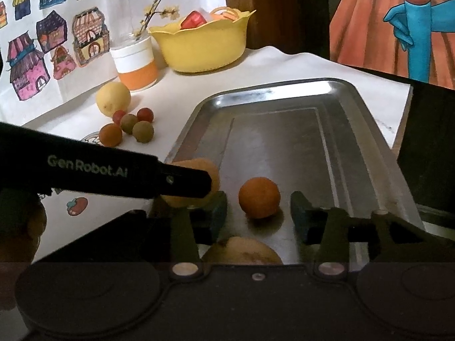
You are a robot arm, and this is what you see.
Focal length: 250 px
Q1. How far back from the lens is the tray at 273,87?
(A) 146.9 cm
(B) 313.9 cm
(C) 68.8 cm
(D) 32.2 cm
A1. (D)

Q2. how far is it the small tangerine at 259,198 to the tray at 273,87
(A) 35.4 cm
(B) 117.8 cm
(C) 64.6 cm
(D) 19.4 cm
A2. (D)

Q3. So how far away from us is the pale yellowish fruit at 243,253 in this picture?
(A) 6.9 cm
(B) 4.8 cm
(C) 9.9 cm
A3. (C)

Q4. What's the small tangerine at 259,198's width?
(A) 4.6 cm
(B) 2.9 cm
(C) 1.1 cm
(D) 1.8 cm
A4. (B)

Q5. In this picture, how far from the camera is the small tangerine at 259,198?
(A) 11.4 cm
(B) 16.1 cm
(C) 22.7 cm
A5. (B)

